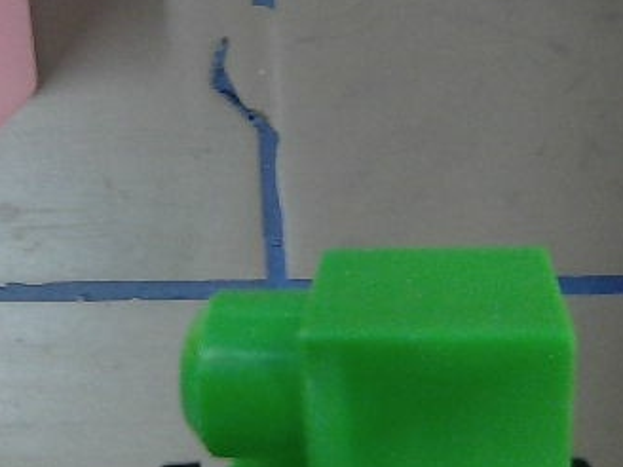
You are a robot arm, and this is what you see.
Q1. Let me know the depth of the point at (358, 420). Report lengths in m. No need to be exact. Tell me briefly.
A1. Approximately 0.13 m.

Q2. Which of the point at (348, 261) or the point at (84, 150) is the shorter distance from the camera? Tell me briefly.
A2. The point at (348, 261), I think.

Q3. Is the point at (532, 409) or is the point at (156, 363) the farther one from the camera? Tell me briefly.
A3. That's the point at (156, 363).

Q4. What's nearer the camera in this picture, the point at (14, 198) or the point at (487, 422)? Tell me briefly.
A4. The nearer one is the point at (487, 422).

